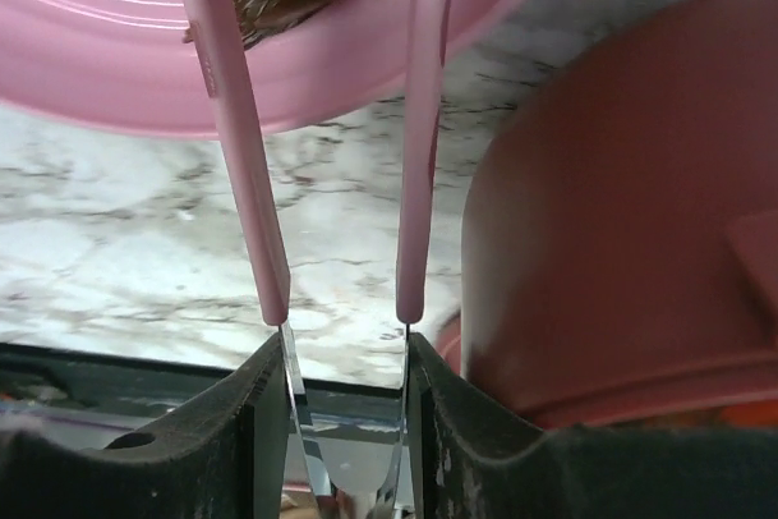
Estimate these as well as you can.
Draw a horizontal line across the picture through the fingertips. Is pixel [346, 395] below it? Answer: Yes.
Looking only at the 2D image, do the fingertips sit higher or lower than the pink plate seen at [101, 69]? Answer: Lower.
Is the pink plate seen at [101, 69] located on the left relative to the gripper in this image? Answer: Yes.
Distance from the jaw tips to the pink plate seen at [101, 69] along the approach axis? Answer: 0.043 m.
